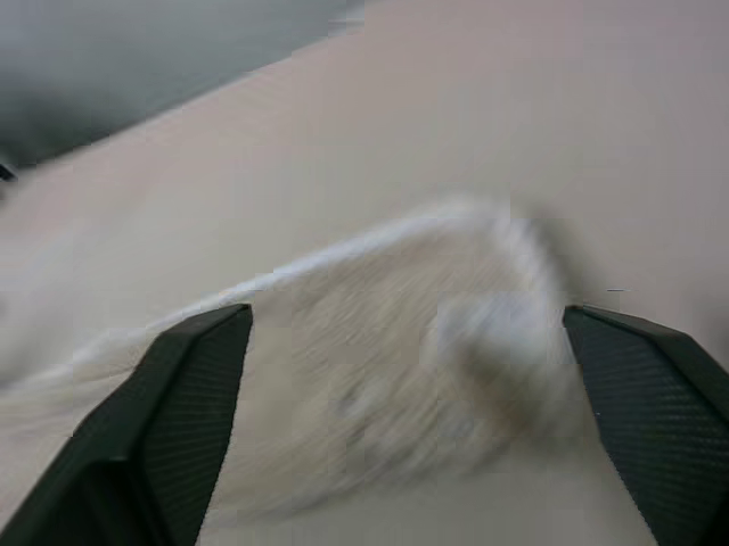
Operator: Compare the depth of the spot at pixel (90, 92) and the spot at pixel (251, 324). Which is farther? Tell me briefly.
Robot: The spot at pixel (90, 92), I'd say.
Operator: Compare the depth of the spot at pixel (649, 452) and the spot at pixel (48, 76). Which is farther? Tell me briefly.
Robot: The spot at pixel (48, 76), I'd say.
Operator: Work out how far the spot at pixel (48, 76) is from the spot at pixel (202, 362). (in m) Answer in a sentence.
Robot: I'd say 1.061 m.
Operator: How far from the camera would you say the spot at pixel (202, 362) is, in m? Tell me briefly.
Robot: 0.074 m.
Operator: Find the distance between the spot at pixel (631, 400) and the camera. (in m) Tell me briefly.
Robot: Around 0.078 m.
